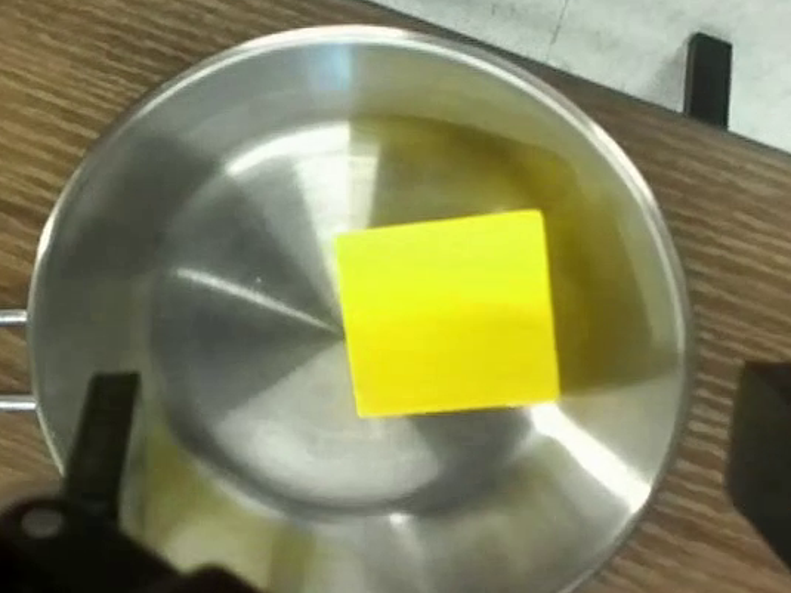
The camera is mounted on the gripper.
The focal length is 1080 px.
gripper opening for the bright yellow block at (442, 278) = 0.04 metres.
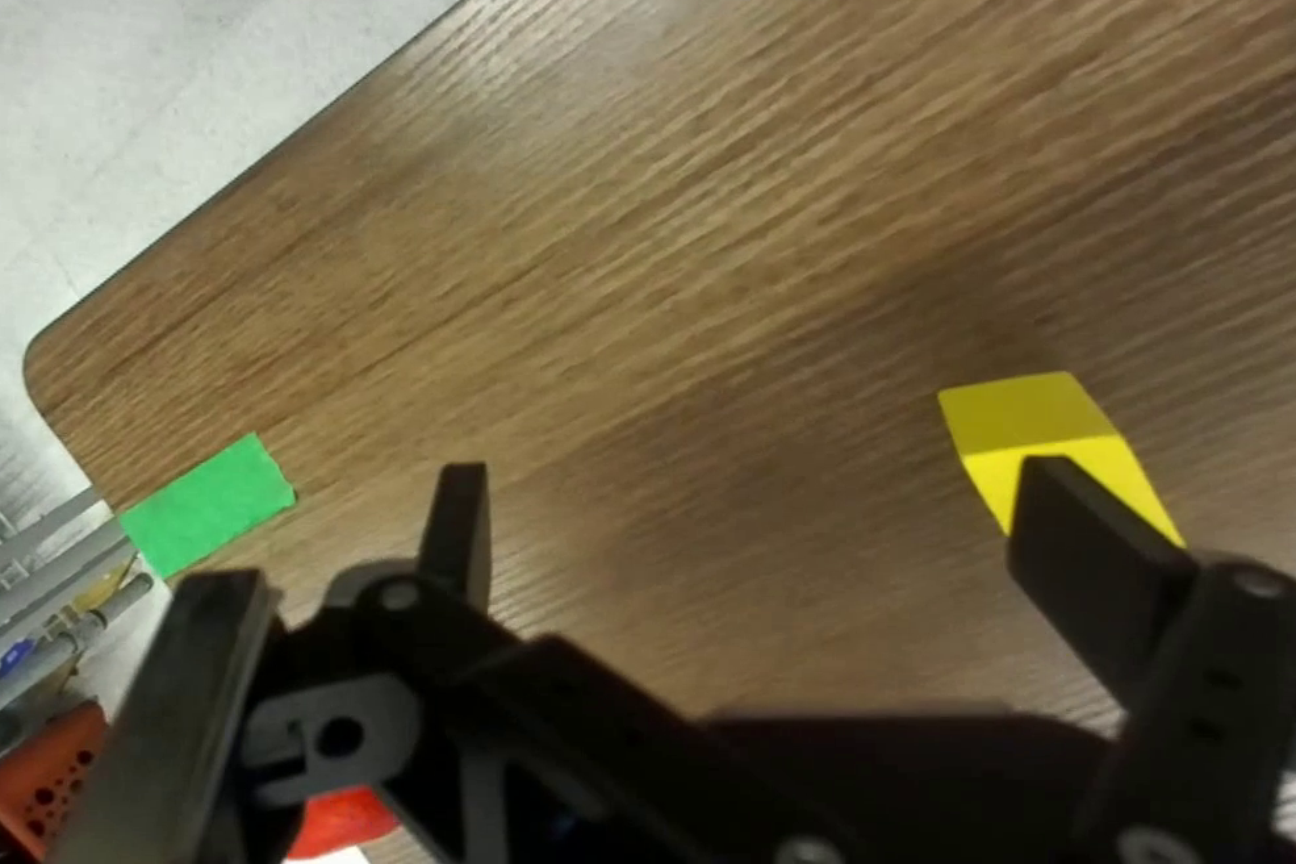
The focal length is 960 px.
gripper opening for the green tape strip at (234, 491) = 0.02 metres.
